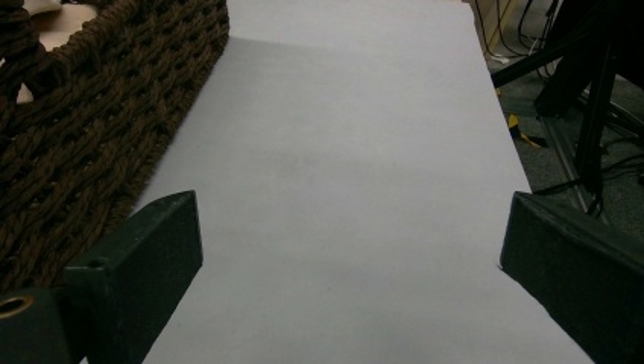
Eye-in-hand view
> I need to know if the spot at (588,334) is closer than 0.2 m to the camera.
yes
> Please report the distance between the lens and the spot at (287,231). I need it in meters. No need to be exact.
0.18 m
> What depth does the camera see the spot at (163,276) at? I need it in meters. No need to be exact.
0.07 m
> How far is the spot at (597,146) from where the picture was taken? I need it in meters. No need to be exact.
1.05 m
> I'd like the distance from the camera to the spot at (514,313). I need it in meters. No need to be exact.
0.16 m
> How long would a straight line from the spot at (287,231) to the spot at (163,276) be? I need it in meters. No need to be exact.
0.11 m
